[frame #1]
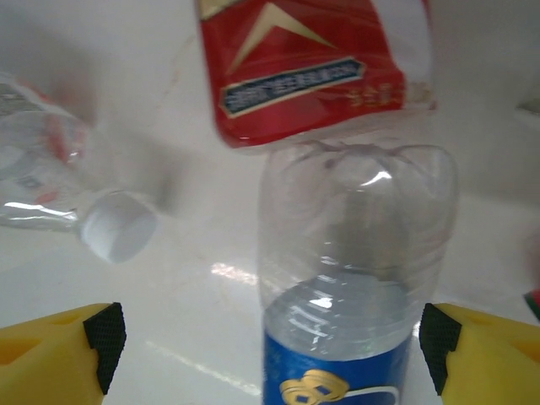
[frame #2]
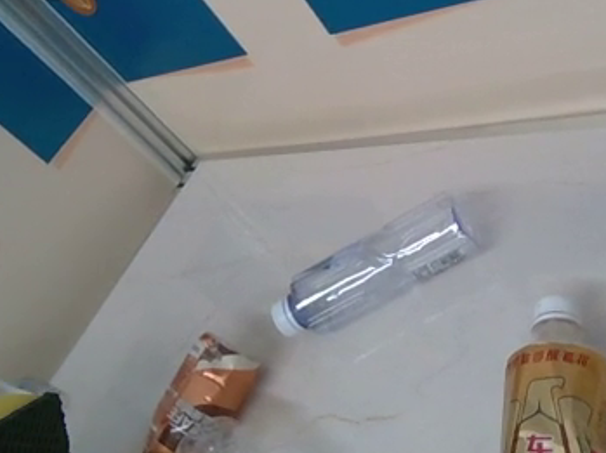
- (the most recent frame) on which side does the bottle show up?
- Right
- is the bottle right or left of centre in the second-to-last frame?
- Left
